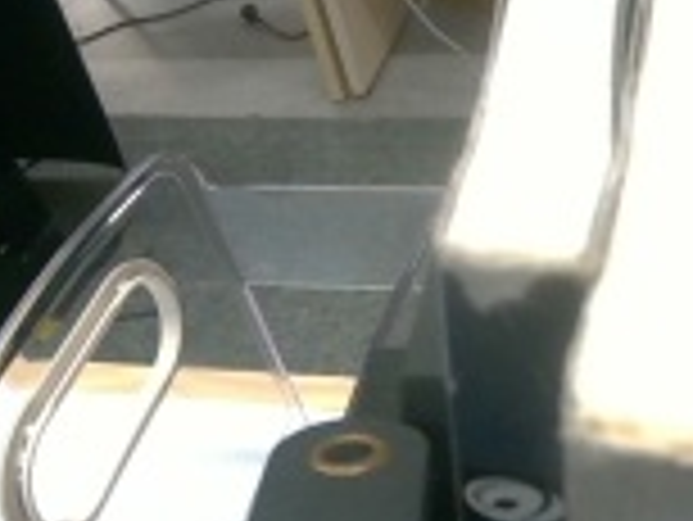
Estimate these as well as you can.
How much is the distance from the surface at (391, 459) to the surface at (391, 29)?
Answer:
1.83 metres.
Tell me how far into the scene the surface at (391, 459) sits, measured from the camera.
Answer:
0.07 metres.
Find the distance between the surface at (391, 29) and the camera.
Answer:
1.84 metres.
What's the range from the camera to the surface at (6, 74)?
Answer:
1.46 metres.
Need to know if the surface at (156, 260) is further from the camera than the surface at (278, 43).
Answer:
No.
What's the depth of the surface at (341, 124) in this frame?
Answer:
1.73 metres.
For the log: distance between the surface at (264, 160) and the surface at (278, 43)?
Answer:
0.38 metres.
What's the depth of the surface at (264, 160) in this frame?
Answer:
1.70 metres.
